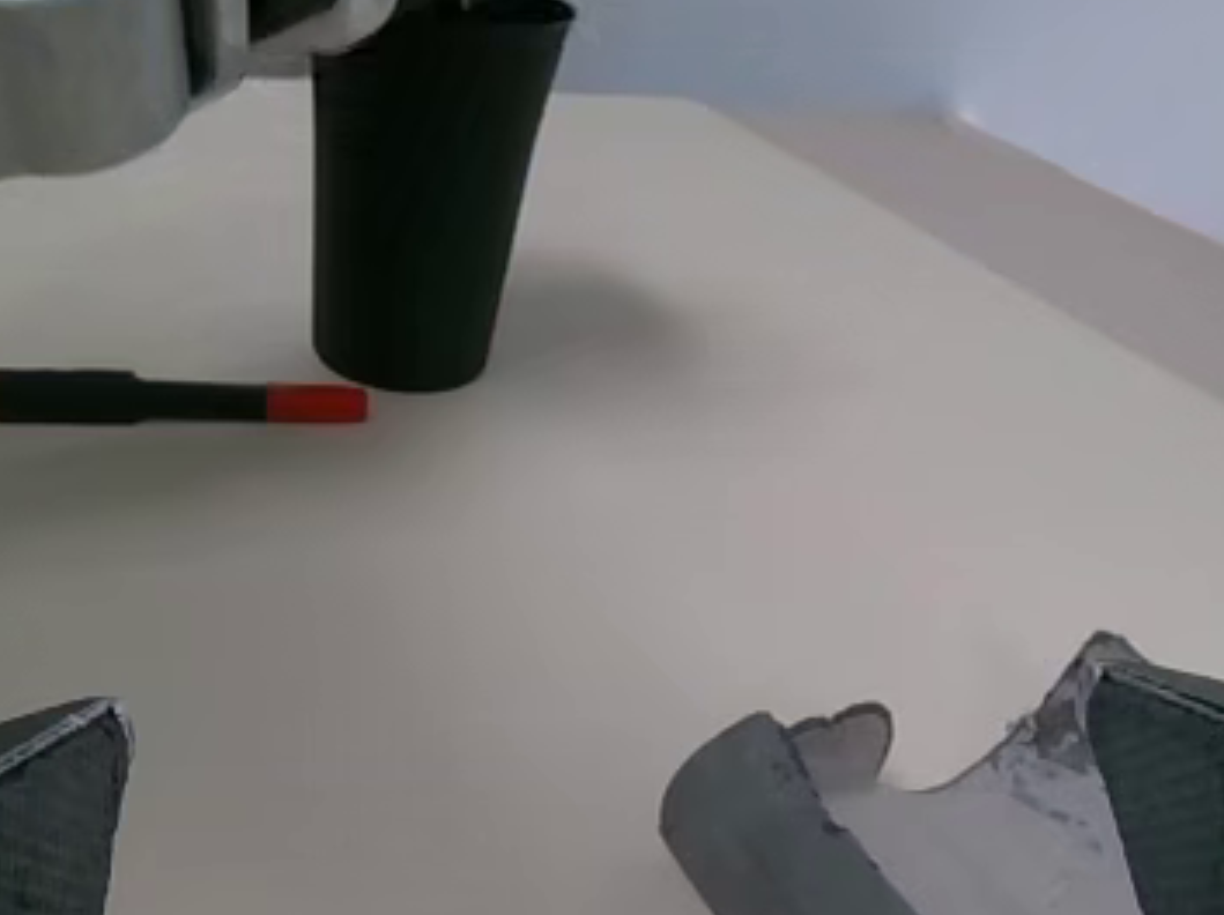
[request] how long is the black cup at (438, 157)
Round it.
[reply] close to 12 cm
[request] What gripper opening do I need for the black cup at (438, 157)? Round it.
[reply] Best guess: 6 cm.
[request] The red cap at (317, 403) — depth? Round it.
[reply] Close to 42 cm.
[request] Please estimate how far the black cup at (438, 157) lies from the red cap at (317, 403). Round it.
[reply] I'd say 8 cm.
